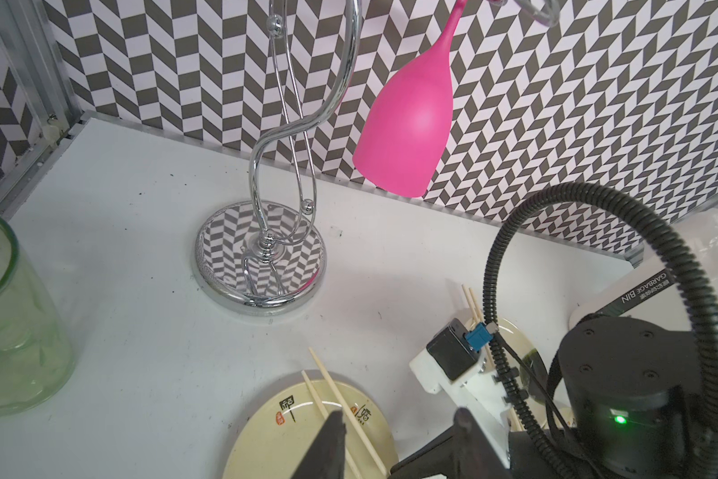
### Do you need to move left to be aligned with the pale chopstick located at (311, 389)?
Yes

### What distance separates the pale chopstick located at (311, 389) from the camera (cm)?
Roughly 30.3cm.

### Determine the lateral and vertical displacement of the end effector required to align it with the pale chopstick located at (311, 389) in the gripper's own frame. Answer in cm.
Left 7.4cm and down 16.8cm.

